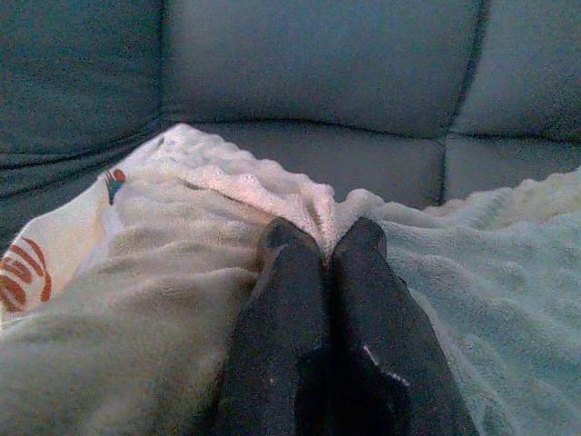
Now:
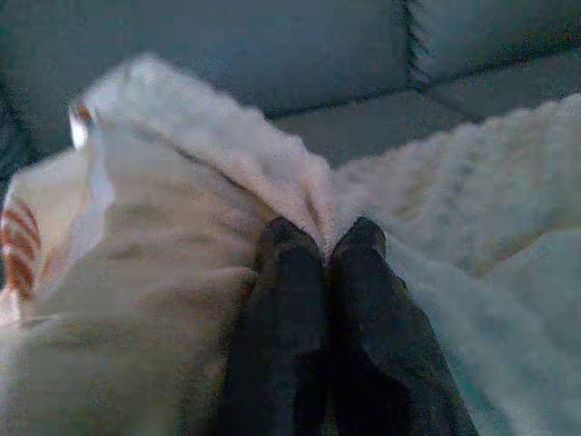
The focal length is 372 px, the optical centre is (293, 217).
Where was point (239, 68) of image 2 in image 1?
hidden
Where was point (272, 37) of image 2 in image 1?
hidden
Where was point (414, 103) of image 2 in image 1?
hidden
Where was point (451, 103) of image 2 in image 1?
hidden
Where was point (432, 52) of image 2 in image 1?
hidden
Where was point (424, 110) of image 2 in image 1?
hidden
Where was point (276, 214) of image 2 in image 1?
moved
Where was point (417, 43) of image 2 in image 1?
hidden
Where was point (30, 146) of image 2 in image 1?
hidden
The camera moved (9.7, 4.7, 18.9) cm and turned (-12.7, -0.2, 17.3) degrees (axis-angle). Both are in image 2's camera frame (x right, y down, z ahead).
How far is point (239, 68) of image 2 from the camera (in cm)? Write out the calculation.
In image 1: hidden, so can't triangulate
Estimated depth ≈ 44.8 cm
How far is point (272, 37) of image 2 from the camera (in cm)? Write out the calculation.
In image 1: hidden, so can't triangulate
Estimated depth ≈ 45.0 cm
